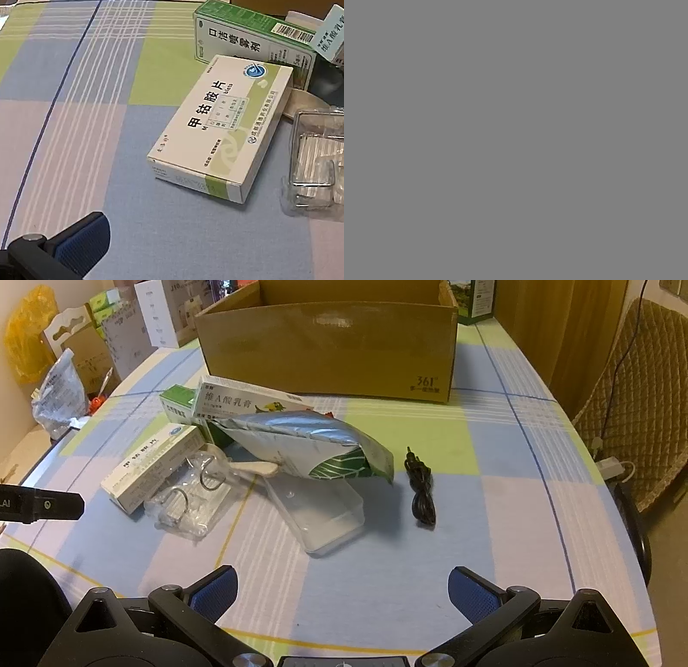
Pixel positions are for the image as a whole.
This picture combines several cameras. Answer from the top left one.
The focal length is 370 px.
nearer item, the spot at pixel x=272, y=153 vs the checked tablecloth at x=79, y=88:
The spot at pixel x=272, y=153
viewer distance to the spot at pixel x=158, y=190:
270 millimetres
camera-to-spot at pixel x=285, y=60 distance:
291 millimetres
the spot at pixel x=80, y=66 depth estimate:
360 millimetres
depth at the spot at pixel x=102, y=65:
358 millimetres
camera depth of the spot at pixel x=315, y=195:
254 millimetres
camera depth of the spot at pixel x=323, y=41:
247 millimetres
